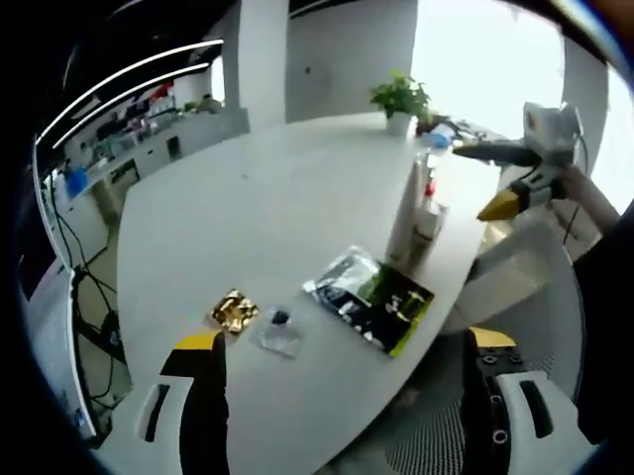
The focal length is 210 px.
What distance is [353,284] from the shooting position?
0.296 m

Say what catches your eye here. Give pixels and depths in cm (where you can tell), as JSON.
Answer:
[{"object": "small clear packet", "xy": [276, 332]}, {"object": "gold foil packet", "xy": [233, 311], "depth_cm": 25.6}, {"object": "upright products", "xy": [416, 213], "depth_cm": 24.4}, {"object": "sachet", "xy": [369, 298], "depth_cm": 27.9}]

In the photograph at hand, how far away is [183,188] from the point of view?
516 millimetres

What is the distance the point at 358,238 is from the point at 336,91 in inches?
110.09

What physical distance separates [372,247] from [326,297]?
125 millimetres

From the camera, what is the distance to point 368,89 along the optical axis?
82.07 inches

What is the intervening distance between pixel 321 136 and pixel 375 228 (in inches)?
26.67

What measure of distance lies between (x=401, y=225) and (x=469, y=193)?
1.455 ft

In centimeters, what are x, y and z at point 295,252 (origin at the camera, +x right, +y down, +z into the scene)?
(-6.8, 1.5, 34.1)

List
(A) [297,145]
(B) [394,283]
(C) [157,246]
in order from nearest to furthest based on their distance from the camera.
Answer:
(B) [394,283] < (C) [157,246] < (A) [297,145]

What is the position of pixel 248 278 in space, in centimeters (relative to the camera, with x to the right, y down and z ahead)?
(-13.6, 5.4, 29.8)

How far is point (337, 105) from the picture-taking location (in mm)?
2427

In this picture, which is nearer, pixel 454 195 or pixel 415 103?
pixel 454 195

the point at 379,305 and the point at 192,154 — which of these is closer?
the point at 379,305

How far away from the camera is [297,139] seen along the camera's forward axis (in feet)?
2.719

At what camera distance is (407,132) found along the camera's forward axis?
3.255ft

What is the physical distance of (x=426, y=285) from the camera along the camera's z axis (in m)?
0.299

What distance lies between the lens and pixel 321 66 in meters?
2.094
